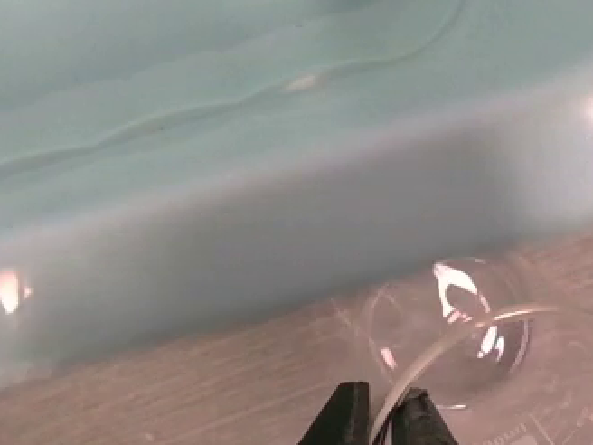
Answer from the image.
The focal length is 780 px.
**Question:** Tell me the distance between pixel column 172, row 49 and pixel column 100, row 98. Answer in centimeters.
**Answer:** 2.2 cm

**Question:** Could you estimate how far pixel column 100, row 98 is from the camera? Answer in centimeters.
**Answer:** 20.3 cm

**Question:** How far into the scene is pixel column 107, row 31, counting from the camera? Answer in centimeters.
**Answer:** 20.0 cm

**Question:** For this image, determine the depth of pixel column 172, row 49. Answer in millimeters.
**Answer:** 198 mm

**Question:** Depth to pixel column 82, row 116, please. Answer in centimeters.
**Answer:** 20.4 cm

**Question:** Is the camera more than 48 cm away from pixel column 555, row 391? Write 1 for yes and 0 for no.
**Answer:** 0

